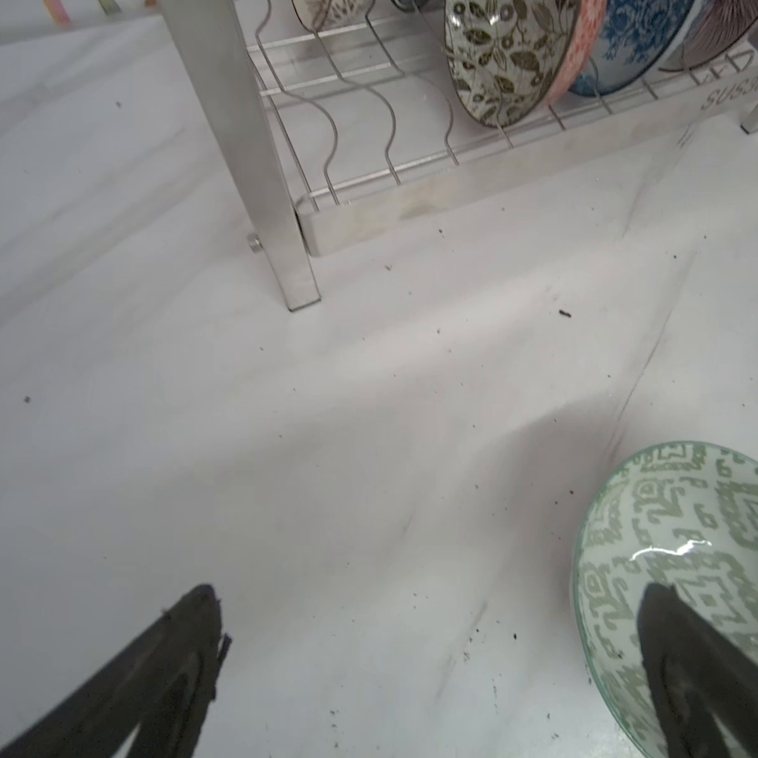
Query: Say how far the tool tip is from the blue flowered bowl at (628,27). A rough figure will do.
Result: 15 in
